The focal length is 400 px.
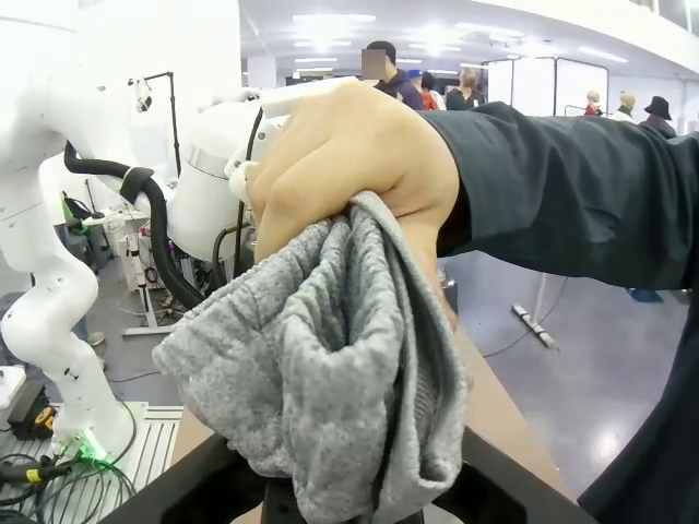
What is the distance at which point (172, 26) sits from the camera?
2.757 meters

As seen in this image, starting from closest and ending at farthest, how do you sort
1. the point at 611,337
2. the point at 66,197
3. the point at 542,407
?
the point at 542,407, the point at 611,337, the point at 66,197

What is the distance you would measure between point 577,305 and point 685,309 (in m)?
1.026

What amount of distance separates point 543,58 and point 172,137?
4364mm

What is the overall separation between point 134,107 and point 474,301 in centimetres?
256.8

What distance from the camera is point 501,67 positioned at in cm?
474.3

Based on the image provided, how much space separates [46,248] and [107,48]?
118.43 inches

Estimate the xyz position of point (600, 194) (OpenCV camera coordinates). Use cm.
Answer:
(15.9, -5.0, 21.3)

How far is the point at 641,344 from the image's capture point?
78.98 inches

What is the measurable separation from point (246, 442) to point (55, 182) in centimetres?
384.6

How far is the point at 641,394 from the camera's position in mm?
1621

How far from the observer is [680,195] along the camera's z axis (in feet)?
0.724

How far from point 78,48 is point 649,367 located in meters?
4.693

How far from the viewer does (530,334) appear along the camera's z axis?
2.226 metres

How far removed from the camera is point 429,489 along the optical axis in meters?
0.068

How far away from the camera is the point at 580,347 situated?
2.058 m

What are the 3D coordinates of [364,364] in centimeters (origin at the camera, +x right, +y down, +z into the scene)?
(0.3, 1.6, 7.0)

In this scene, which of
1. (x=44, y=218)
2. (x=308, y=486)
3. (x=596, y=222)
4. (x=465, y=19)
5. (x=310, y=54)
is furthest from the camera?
(x=310, y=54)

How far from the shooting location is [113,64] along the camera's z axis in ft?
8.269

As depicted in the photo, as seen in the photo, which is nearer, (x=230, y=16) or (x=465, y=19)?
(x=230, y=16)

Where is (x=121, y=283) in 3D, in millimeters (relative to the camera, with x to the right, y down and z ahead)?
(-1923, 85, 2982)

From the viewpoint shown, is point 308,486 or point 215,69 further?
point 215,69

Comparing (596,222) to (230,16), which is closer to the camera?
(596,222)
